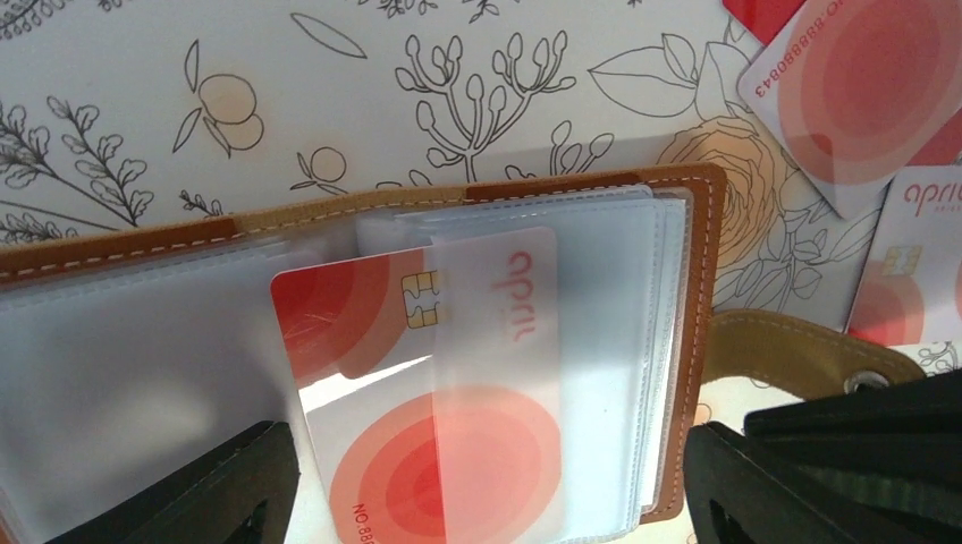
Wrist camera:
gripper has to go right for the card holder at x=154, y=322?
[1] Yes
[2] No
Answer:
[2] No
Teleop check: in the wrist view, should I jog up or down to line up with the card holder at x=154, y=322, and how far?
[1] down by 28 millimetres
[2] up by 28 millimetres
Answer:
[2] up by 28 millimetres
